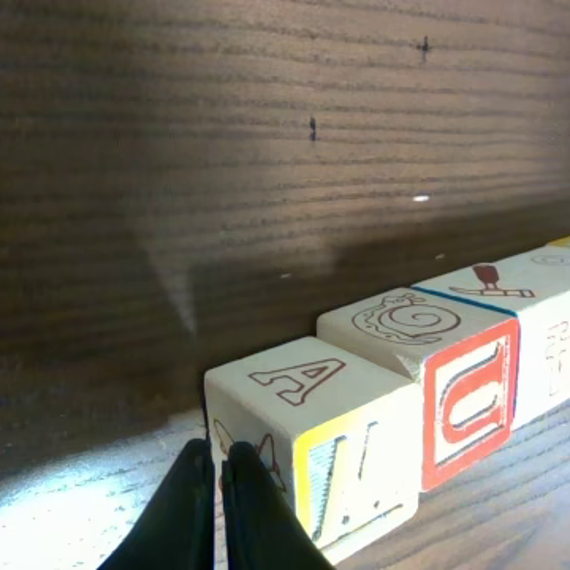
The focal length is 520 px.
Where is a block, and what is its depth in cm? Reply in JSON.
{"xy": [325, 410], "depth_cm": 8.8}
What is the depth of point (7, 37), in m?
0.081
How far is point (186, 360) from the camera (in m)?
0.108
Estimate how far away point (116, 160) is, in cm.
9.3
